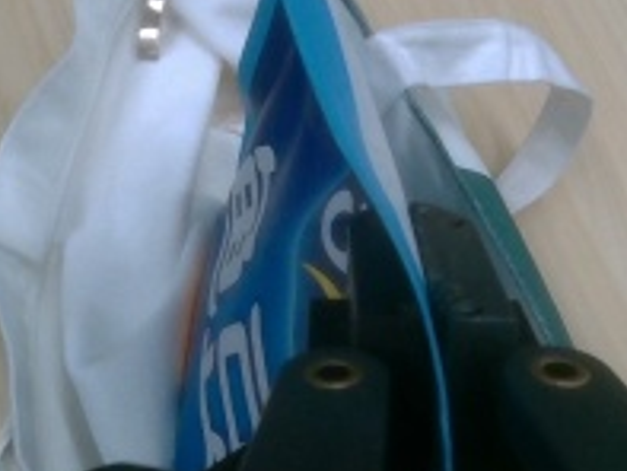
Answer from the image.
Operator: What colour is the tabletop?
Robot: Light beige
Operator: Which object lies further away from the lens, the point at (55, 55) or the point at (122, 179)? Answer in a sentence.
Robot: It would be the point at (55, 55).
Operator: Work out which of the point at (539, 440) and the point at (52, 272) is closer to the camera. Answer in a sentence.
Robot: That would be the point at (539, 440).
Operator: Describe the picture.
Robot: A dark gripper is closed around the edge of a shiny blue packet with pale lettering, next to white fabric with a strap on a light wood-look surface.
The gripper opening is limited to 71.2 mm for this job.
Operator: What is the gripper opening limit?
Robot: The gripper opening limit is 71.2 mm.
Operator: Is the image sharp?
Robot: No, it is soft and somewhat blurry.
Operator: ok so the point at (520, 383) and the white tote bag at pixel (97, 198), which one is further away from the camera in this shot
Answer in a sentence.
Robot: The white tote bag at pixel (97, 198), it's more distant.
